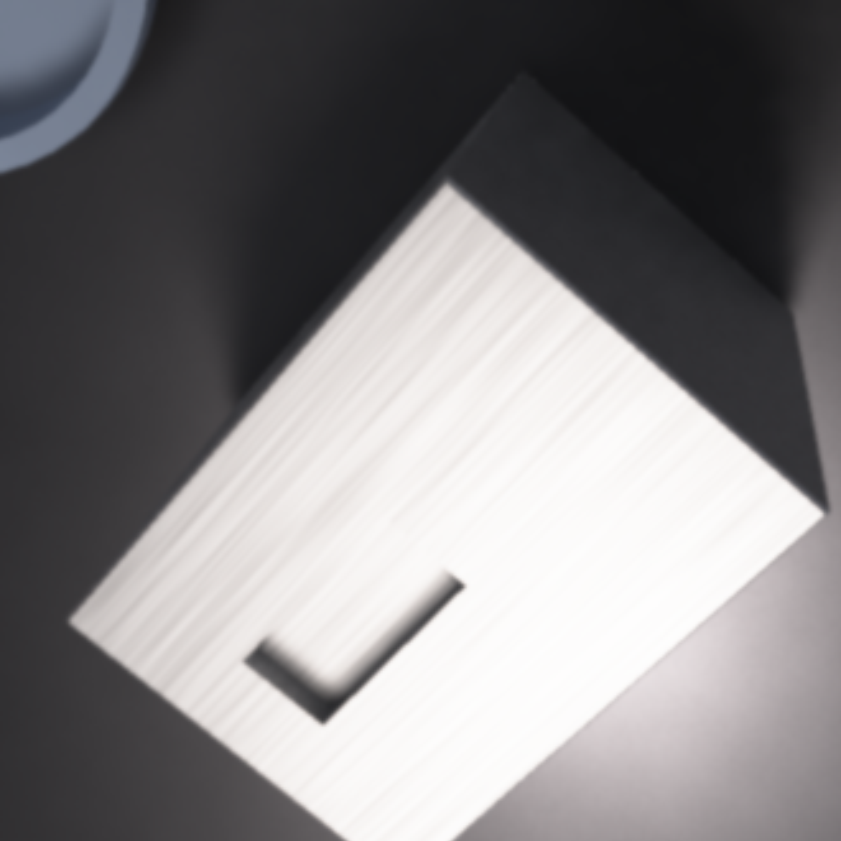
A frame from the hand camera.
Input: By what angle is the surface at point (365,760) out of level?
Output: approx. 0 degrees
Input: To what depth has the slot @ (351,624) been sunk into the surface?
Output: approx. 4 millimeters
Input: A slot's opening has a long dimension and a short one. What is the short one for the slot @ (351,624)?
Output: approx. 12 millimeters
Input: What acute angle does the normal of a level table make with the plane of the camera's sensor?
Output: approx. 65 degrees
